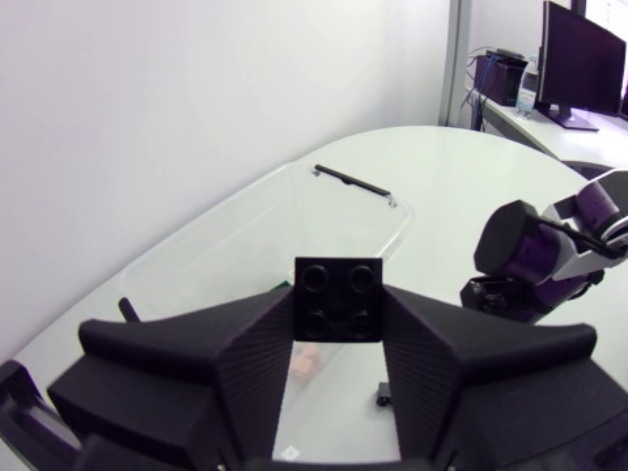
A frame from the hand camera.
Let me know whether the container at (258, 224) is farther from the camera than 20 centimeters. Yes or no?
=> Yes
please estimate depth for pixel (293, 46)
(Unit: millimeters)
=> Approximately 590 millimeters
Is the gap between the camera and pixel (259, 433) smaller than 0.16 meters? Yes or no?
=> Yes
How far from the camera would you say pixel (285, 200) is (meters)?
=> Approximately 0.397 meters
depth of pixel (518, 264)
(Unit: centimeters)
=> Approximately 18.2 centimeters
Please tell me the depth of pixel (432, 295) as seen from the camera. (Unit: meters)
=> Approximately 0.422 meters
